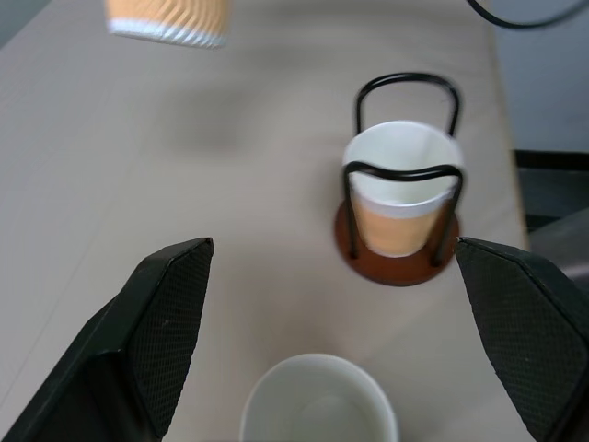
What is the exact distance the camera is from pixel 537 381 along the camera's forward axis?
0.07 m

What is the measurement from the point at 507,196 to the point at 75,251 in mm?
416

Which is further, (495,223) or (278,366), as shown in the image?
(495,223)

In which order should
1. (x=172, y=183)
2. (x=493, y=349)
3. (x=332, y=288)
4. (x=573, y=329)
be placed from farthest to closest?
1. (x=172, y=183)
2. (x=332, y=288)
3. (x=493, y=349)
4. (x=573, y=329)

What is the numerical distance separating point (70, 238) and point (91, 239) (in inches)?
1.05

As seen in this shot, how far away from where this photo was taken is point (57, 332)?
324 millimetres

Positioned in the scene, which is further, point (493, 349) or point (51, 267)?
point (51, 267)

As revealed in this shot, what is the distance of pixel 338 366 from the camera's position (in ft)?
0.63

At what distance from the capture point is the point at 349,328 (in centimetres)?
28.0

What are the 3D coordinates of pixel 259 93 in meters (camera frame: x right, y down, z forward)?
(-0.042, -0.155, 0.434)

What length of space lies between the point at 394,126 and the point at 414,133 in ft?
0.05

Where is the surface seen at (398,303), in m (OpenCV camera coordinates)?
(0.081, 0.063, 0.283)

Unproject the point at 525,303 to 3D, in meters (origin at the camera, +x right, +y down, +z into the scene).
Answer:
(0.046, 0.016, 0.072)

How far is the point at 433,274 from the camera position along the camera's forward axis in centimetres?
28.1

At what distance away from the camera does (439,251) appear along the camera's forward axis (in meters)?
0.27

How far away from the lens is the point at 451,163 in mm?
229

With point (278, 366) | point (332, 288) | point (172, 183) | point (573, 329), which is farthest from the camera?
point (172, 183)

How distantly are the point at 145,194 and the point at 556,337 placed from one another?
389 millimetres

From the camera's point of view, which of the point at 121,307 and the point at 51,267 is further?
the point at 51,267

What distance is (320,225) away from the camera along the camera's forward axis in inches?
12.98

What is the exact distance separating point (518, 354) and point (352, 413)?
185 mm

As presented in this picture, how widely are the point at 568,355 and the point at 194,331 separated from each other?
0.07 metres

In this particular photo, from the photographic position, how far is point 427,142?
0.798 ft
